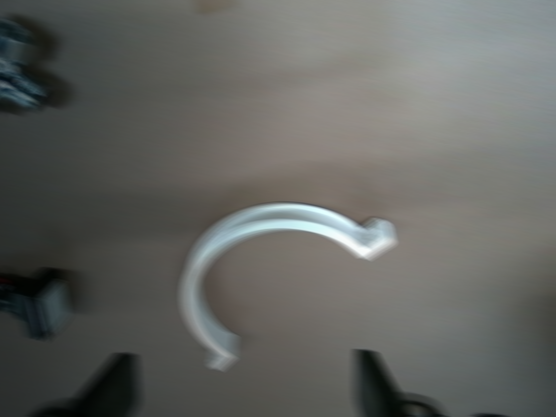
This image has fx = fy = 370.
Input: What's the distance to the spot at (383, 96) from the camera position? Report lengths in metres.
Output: 0.234
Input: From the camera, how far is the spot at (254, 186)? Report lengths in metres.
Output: 0.262
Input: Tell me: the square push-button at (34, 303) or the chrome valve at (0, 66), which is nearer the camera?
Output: chrome valve
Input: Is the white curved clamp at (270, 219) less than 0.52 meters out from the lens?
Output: Yes
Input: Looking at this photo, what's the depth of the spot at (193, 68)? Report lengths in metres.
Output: 0.222
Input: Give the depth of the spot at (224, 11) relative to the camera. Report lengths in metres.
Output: 0.208
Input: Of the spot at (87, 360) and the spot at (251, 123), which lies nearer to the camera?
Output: spot at (251, 123)
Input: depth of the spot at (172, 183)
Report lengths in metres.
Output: 0.259
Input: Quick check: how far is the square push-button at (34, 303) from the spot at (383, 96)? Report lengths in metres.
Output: 0.292
